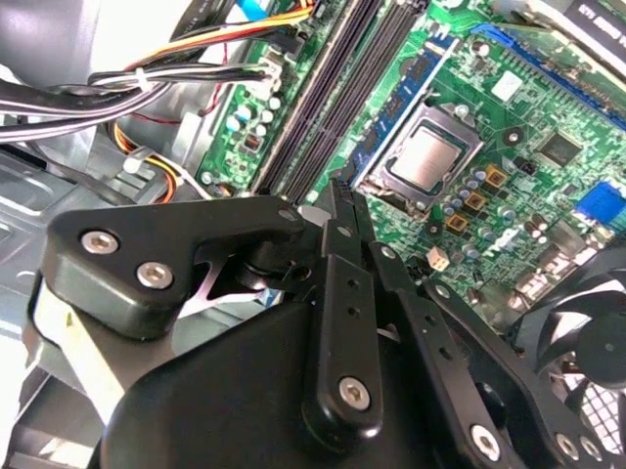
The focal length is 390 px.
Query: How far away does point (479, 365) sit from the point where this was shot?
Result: 10.4cm.
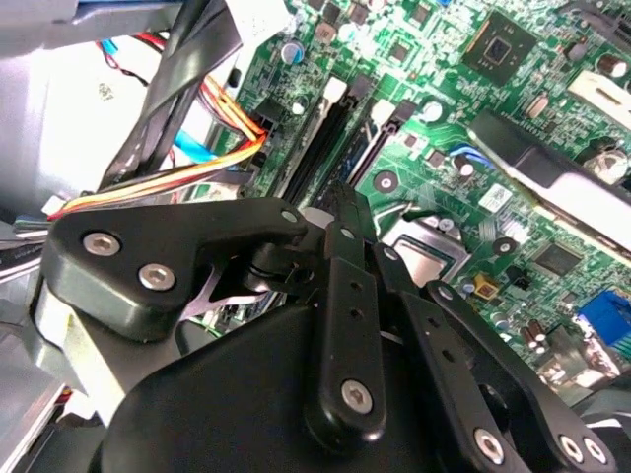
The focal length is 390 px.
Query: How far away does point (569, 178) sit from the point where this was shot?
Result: 11.2cm.
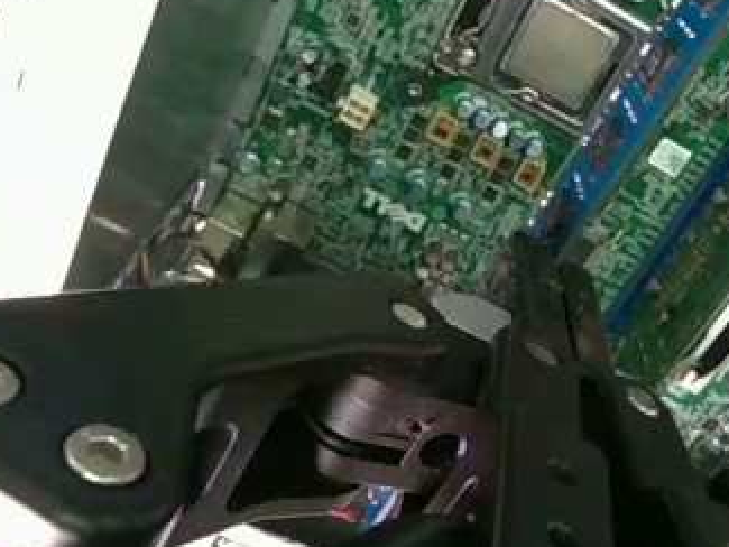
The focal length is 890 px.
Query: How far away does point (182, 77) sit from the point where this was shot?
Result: 24.4cm.
